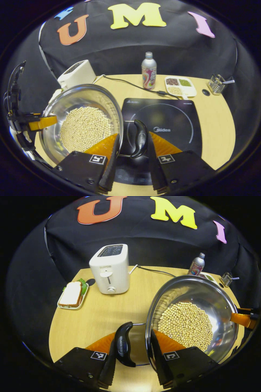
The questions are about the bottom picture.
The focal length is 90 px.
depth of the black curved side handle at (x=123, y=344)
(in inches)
Approx. 4in.
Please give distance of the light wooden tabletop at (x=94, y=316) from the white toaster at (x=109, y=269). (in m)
Approx. 0.18m.
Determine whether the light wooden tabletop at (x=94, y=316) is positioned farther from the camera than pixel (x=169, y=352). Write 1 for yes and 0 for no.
1
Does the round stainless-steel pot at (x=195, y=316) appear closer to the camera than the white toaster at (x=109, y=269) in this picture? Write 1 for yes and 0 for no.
1
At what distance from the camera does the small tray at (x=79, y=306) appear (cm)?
Approx. 28cm.
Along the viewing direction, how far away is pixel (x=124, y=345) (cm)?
Approx. 9cm.
